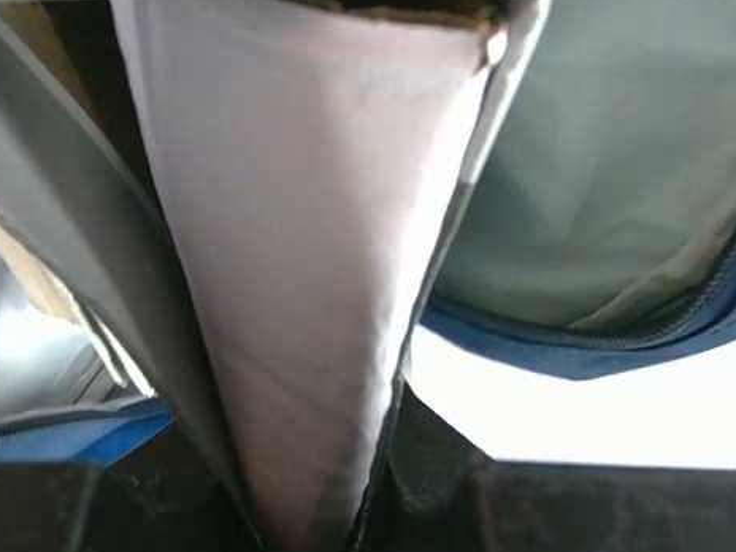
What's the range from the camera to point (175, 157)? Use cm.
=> 6.1
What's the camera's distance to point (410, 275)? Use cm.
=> 6.2
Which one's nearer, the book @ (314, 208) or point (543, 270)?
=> book @ (314, 208)
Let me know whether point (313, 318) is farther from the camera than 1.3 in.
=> yes
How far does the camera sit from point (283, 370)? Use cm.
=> 7.0
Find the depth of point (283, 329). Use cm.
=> 6.7
